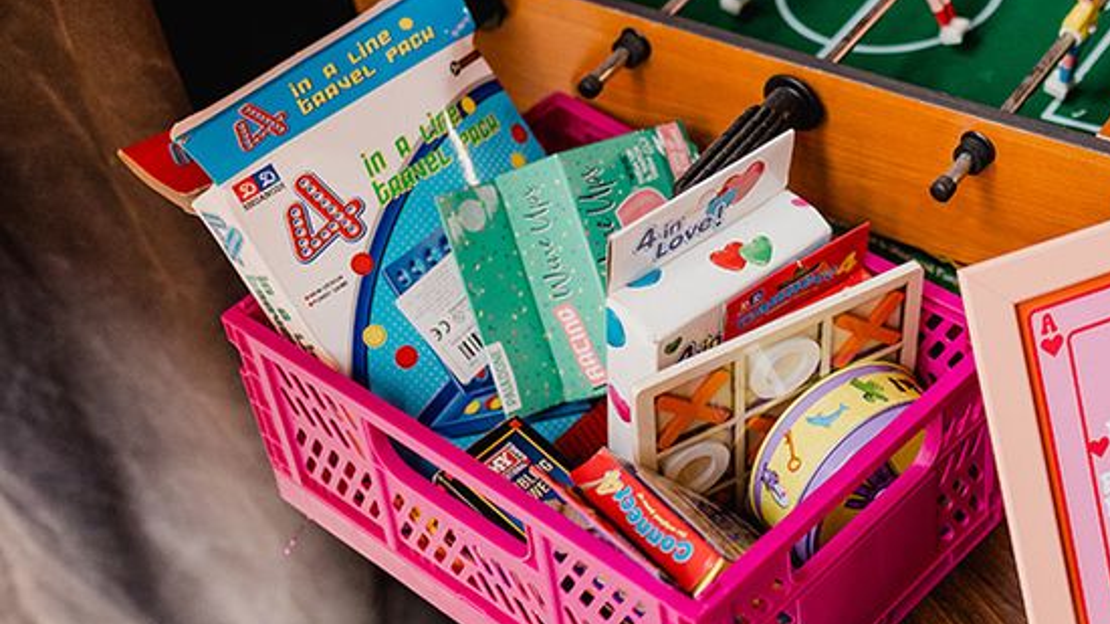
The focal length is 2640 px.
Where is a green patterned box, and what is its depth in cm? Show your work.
Position in the image: (553, 259)
Opposite edges: (497, 390), (606, 140)
Size in pixels = sqrt((606 - 497)**2 + (390 - 140)**2) = 273 px
True size ~ 10.7 cm
Distance = focal length * true size / size in pixels = 2640 * 10.7 / 273 = 103.5 cm
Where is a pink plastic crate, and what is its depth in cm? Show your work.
Position in the image: (600, 592)
Opposite edges: (279, 483), (939, 580)
Size in pixels = sqrt((939 - 279)**2 + (580 - 483)**2) = 667 px
True size ~ 24.8 cm
Distance = focal length * true size / size in pixels = 2640 * 24.8 / 667 = 98.2 cm
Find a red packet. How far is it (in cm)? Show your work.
Position in the image: (800, 283)
Opposite edges: (723, 328), (870, 231)
Size in pixels = sqrt((870 - 723)**2 + (328 - 231)**2) = 176 px
True size ~ 6.8 cm
Distance = focal length * true size / size in pixels = 2640 * 6.8 / 176 = 102.0 cm
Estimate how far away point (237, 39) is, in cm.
126.5
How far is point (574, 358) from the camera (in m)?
1.044
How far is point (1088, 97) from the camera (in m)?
1.112
